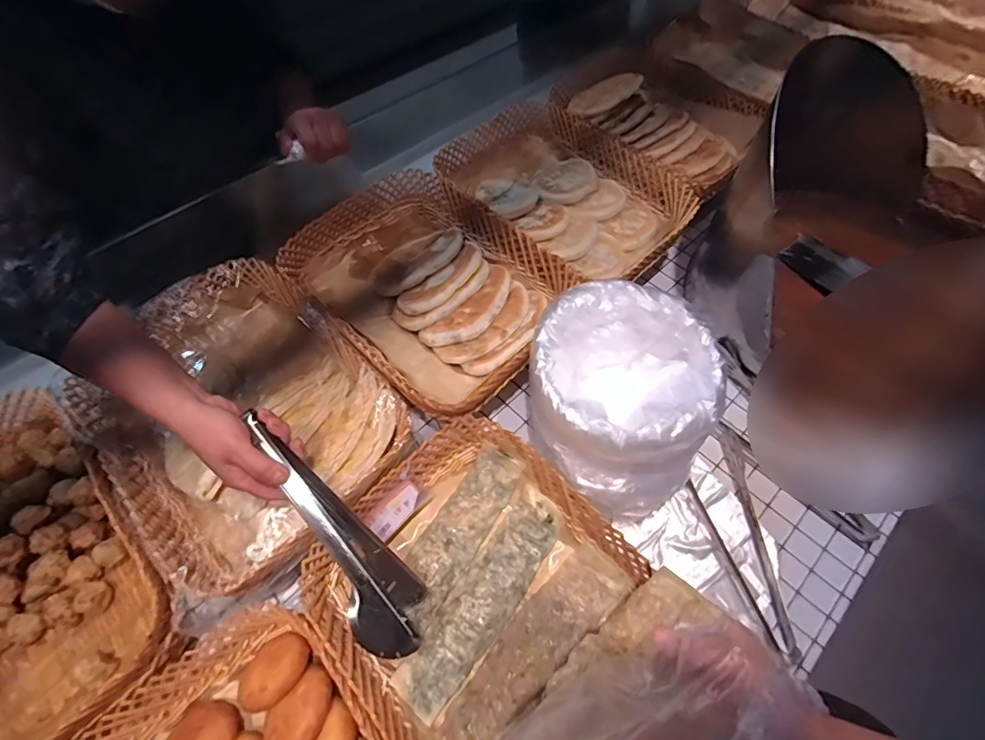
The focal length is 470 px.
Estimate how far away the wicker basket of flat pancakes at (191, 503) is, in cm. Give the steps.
Endpoints: (129, 529), (337, 325)
Actual size ~ 37.8 cm
Apparent size = sqrt((337 - 129)**2 + (529 - 325)**2) = 291 px
Depth = focal length * actual size / apparent size = 470 * 37.8 / 291 = 61.1 cm
